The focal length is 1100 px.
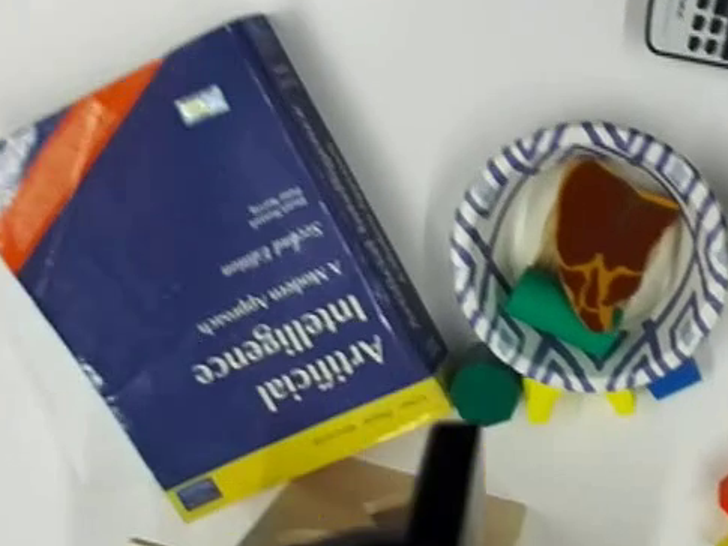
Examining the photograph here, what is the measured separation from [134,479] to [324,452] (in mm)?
169

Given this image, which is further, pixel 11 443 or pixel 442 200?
pixel 11 443

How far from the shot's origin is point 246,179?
0.612 meters

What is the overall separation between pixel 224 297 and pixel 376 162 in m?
0.113

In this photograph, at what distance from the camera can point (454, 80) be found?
60.9 centimetres

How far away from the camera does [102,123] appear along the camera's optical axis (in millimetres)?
619

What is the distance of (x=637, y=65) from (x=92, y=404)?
1.329 feet

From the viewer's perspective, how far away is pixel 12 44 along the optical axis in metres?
0.684

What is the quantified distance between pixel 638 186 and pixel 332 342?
0.189 m

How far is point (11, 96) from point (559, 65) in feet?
1.055

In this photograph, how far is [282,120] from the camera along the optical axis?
0.603 meters

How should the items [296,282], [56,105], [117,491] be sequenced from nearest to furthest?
1. [296,282]
2. [56,105]
3. [117,491]

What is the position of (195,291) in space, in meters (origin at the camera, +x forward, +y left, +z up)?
(0.634, 0.090, -0.011)

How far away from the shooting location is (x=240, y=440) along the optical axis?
2.132ft

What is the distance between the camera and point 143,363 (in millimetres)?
651

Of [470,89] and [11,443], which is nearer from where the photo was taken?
[470,89]

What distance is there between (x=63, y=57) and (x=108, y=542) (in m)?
0.317

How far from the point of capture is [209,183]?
61.7 cm

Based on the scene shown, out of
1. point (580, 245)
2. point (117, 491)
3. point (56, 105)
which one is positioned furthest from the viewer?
point (117, 491)

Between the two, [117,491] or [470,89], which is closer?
[470,89]

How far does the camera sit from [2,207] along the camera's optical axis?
0.643 m

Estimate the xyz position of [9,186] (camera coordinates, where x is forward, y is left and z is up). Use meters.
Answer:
(0.638, 0.185, 0.045)

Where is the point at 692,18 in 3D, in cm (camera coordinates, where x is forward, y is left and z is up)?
(54.2, -16.5, 12.9)
